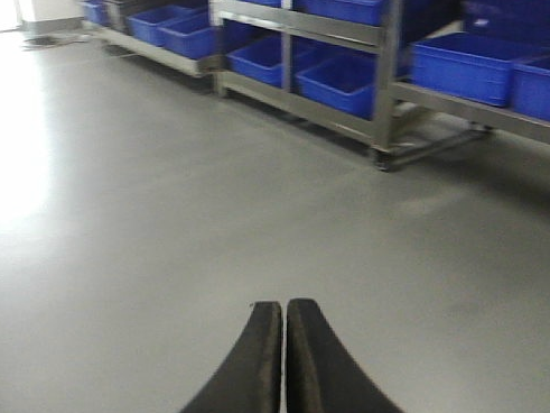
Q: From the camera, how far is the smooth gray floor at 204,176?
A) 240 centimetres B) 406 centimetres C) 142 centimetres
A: A
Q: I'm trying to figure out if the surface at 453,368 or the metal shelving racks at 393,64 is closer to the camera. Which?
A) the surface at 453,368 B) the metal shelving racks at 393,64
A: A
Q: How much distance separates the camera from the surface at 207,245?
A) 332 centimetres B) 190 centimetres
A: B
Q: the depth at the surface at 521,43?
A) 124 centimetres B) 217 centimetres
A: B
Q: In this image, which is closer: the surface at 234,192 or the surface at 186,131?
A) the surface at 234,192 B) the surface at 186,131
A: A
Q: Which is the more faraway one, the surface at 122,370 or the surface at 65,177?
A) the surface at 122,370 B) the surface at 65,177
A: B
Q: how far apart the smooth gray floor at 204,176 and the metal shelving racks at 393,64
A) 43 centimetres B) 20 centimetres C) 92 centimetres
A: C
